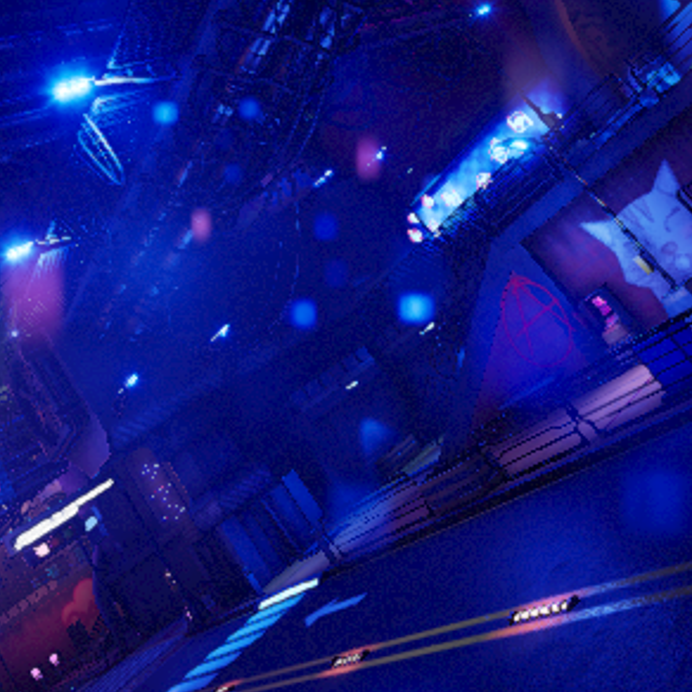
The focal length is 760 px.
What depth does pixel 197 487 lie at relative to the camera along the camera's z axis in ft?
107

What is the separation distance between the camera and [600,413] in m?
17.9

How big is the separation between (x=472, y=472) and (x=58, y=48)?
1694cm

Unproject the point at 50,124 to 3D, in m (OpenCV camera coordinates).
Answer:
(-8.55, -6.37, 20.42)

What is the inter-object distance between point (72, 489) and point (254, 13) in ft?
134

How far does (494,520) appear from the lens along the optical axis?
1672 centimetres

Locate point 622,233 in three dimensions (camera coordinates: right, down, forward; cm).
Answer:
(697, -303, 1996)

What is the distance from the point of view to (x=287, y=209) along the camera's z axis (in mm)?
38636

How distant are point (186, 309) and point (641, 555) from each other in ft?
83.5

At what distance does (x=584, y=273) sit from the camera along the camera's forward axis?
2123cm

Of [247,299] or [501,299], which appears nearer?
[501,299]

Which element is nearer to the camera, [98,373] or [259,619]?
[259,619]

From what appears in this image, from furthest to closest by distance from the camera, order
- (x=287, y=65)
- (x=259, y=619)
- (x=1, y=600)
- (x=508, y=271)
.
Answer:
(x=1, y=600)
(x=259, y=619)
(x=508, y=271)
(x=287, y=65)

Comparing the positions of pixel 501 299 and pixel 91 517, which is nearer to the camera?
pixel 501 299

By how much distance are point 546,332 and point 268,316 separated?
54.5 feet

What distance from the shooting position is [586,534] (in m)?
12.2

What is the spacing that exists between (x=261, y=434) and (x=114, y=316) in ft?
31.5

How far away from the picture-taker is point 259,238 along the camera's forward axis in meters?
37.3

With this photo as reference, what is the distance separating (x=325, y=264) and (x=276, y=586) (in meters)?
16.1

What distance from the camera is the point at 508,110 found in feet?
112

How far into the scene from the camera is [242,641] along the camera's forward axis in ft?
78.8

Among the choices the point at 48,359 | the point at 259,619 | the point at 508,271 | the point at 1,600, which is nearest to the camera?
the point at 508,271

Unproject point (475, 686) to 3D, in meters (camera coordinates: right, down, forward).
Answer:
(1.44, 3.85, 10.09)
